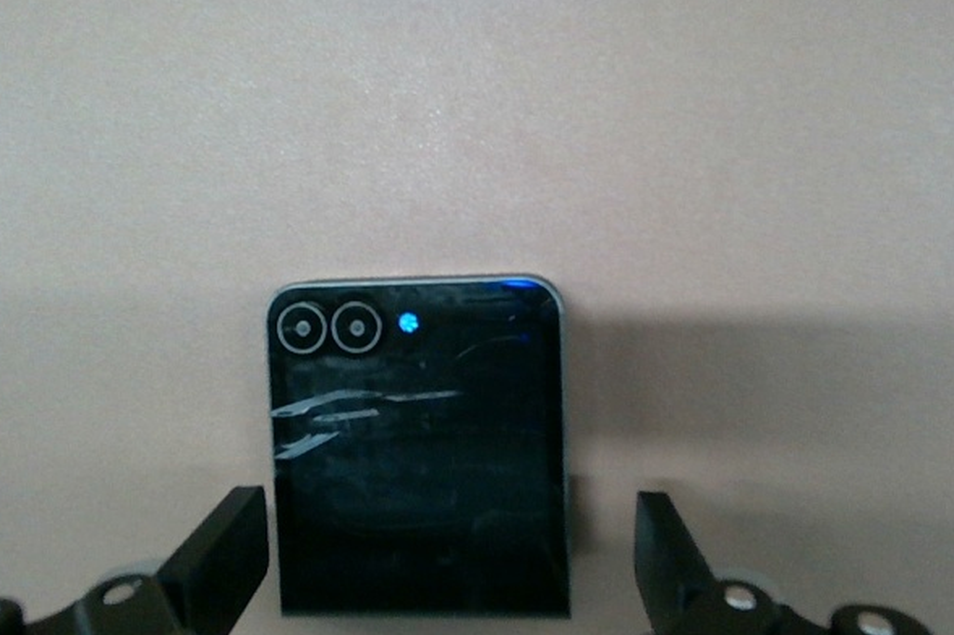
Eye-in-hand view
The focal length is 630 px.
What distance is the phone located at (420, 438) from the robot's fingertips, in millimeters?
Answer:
26 millimeters
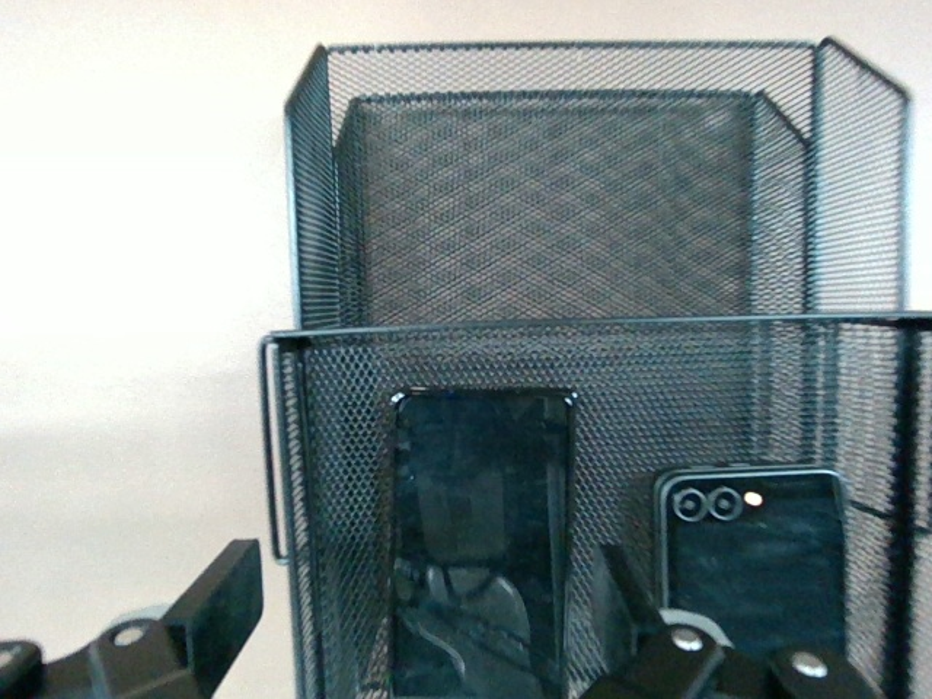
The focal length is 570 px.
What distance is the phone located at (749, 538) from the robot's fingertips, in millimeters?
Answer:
128 millimeters
